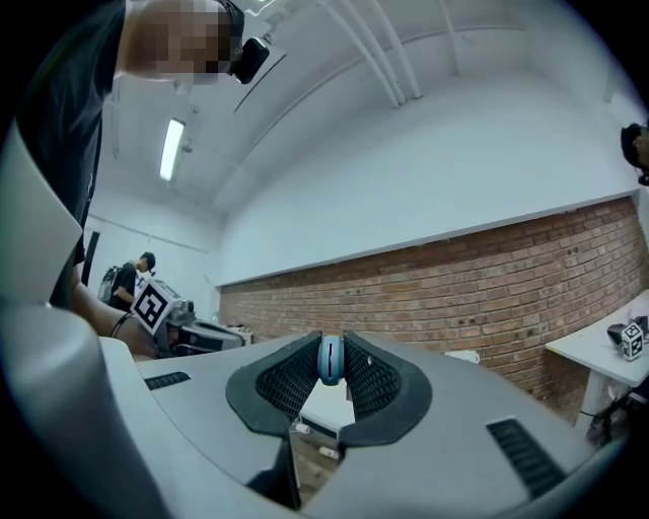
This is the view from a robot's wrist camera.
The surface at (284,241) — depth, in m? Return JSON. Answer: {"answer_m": 1.435}
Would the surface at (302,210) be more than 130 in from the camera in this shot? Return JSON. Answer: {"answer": false}
